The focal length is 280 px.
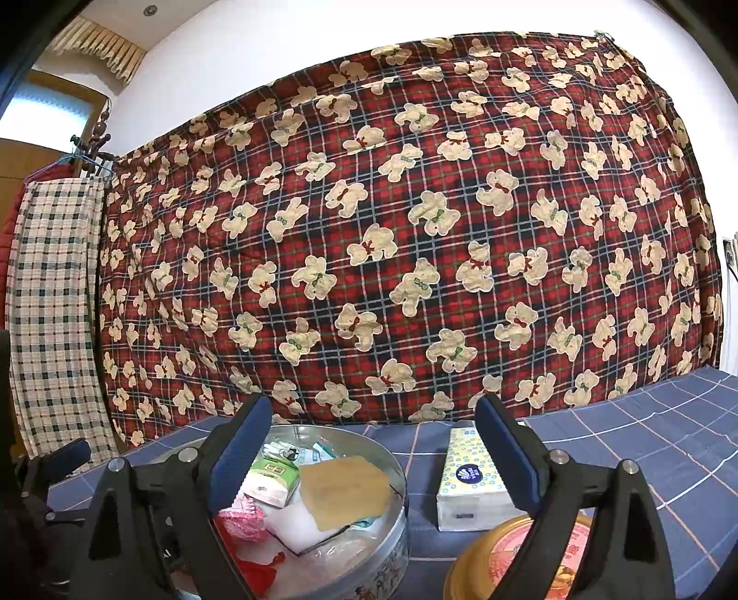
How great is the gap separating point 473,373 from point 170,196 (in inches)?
29.74

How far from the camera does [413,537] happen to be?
19.4 centimetres

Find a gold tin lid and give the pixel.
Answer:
(502, 558)

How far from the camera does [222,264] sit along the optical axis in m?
0.474

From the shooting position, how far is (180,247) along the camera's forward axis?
504mm

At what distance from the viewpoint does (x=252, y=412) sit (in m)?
0.095

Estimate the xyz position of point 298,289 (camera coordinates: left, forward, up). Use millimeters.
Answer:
(117, 439, 45)

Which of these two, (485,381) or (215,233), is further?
(215,233)

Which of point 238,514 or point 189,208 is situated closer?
point 238,514

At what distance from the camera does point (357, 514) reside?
189 millimetres

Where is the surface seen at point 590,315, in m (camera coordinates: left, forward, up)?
(-0.369, 0.376, 0.004)

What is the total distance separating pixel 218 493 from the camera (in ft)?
0.198

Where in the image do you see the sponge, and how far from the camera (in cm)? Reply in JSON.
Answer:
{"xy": [346, 489], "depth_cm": 19.6}

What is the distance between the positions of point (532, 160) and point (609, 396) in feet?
1.438

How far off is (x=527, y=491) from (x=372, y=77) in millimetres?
642

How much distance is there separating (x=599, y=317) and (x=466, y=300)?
255 millimetres

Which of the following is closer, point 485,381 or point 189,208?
point 485,381

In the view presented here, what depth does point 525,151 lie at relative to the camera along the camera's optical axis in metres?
0.353

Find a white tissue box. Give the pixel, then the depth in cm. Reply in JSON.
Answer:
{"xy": [465, 484], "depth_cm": 19.6}

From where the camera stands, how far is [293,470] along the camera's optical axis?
27.1cm
